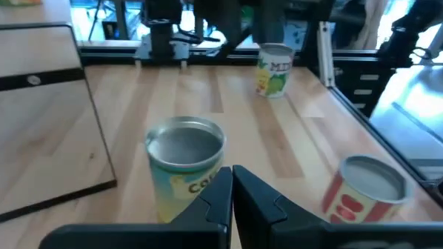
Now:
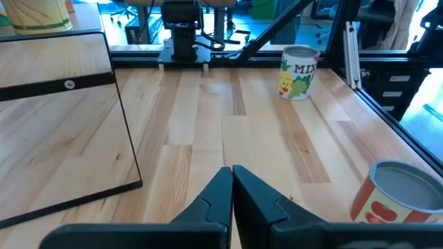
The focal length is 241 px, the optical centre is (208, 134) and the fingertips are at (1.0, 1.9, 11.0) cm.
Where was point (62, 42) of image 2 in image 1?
[25, 34]
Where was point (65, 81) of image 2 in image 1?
[28, 76]
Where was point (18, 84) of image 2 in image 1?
out of view
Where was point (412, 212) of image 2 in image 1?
[376, 203]
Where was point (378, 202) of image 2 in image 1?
[347, 195]
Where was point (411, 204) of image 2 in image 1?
[376, 196]
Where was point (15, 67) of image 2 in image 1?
out of view
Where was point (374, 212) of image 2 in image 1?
[344, 204]
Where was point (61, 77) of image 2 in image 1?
[23, 72]
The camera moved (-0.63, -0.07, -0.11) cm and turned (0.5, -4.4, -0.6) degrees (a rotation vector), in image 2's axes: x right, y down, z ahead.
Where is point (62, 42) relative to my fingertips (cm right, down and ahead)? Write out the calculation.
In image 1: (25, 34)
Lens distortion: small
Corrected for the turn = (25, 34) rotated by (-0.5, 4.4, 0.6) degrees = (54, 40)
Disparity in x = 54 - 62 = -8 px, too small to triangulate
Estimated depth ~ 26.8 cm
Right of the camera ~ -16.4 cm
Down from the camera ~ -10.4 cm
Offset = (right, down, depth) - fingertips = (-16.4, -10.4, 26.8) - (1.0, 1.9, 11.0) = (-17.4, -12.3, 15.8) cm
Between the fingers? no
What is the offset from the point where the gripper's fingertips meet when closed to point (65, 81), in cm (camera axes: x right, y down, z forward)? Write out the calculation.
In image 1: (28, 76)
Lens distortion: small
Corrected for the turn = (28, 76) rotated by (-0.5, 4.4, 0.6) degrees = (56, 79)
Disparity in x = 56 - 65 = -9 px, too small to triangulate
Estimated depth ~ 19.3 cm
Right of the camera ~ -11.6 cm
Down from the camera ~ -4.3 cm
Offset = (right, down, depth) - fingertips = (-11.6, -4.3, 19.3) - (1.0, 1.9, 11.0) = (-12.6, -6.2, 8.3) cm
Between the fingers? no
